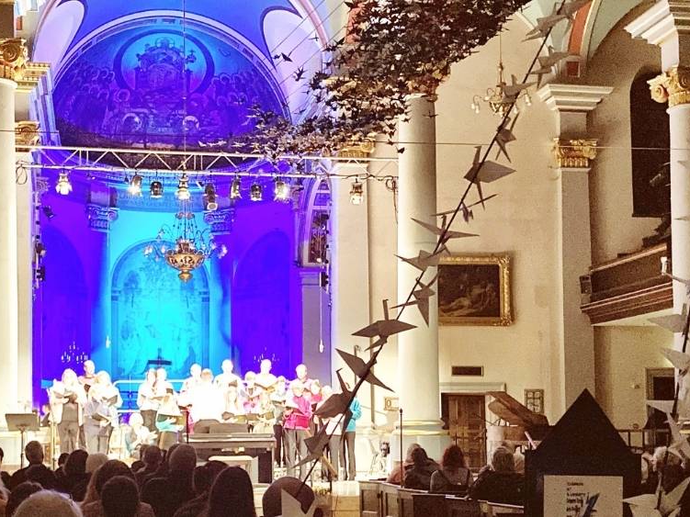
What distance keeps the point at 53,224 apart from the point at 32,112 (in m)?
8.23

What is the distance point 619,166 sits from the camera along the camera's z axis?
22745 mm

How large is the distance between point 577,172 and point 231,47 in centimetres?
1245

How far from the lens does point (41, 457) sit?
10.4 meters

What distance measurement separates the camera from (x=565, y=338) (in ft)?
72.7

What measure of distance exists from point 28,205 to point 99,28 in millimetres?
8576

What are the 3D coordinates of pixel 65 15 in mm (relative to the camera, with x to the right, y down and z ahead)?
(-4982, -4350, 23899)

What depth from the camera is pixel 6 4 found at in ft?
54.0

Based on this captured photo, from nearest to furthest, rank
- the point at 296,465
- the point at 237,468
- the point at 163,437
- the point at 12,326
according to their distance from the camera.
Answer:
the point at 296,465
the point at 237,468
the point at 12,326
the point at 163,437

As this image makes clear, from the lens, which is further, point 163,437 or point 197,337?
point 197,337

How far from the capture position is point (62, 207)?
31305 mm

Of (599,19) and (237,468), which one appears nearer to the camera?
(237,468)

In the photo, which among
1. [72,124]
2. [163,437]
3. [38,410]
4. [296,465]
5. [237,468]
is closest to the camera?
[296,465]

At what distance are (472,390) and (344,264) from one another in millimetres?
2923

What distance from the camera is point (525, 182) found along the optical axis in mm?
22511

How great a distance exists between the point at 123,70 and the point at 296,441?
15.9 metres

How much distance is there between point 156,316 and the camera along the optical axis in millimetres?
33753

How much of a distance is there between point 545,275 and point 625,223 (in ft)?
5.14

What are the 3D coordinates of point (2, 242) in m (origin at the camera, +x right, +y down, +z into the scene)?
(-4.18, -0.19, 16.30)

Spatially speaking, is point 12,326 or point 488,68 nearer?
point 12,326

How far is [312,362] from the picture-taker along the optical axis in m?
31.7

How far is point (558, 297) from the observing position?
881 inches

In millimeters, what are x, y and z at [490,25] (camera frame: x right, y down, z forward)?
(349, -563, 3296)
